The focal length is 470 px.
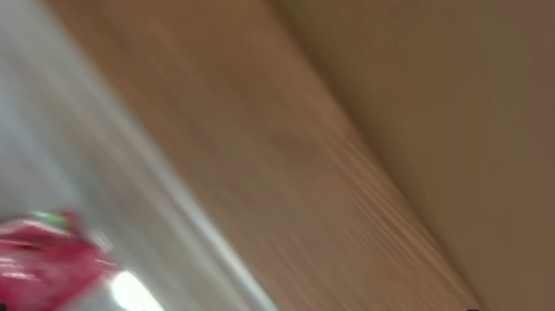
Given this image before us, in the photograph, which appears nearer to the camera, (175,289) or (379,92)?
(175,289)

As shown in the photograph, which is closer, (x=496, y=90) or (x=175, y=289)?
(x=175, y=289)

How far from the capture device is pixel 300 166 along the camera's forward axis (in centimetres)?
38.6

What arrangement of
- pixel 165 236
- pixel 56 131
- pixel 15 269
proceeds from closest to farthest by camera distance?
pixel 15 269, pixel 56 131, pixel 165 236

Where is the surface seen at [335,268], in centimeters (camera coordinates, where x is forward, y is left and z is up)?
(37.9, -4.5, -8.9)

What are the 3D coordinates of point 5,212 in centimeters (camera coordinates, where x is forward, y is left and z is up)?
(24.9, 15.2, -3.2)

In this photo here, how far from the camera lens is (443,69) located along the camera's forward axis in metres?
0.343

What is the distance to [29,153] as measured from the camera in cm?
26.5

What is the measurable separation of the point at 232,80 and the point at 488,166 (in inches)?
8.02

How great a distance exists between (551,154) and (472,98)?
0.063m

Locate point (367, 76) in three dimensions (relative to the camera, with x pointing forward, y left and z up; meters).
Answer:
(0.383, -0.070, 0.063)

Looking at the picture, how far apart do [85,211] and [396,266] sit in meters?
0.265

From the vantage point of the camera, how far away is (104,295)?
0.878 ft

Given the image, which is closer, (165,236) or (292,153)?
(165,236)

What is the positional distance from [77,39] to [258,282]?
0.209 meters

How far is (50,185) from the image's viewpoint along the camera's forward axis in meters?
0.267

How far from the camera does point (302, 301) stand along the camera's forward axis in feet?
1.158

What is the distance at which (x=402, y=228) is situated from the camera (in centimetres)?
43.0

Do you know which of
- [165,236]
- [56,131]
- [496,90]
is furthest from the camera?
[496,90]

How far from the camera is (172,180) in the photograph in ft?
1.046

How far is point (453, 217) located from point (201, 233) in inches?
8.70

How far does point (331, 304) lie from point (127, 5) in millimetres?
272

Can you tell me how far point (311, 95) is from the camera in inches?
16.21
